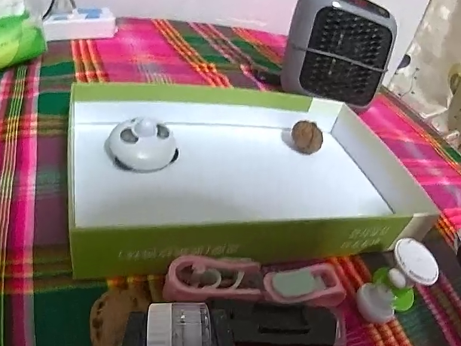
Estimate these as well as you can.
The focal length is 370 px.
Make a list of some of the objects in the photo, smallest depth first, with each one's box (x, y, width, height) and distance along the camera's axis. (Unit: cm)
- white round massager: [106, 118, 71, 54]; 23.2 cm
- green white cardboard box: [68, 83, 371, 196]; 25.6 cm
- white power strip: [43, 8, 73, 35]; 40.0 cm

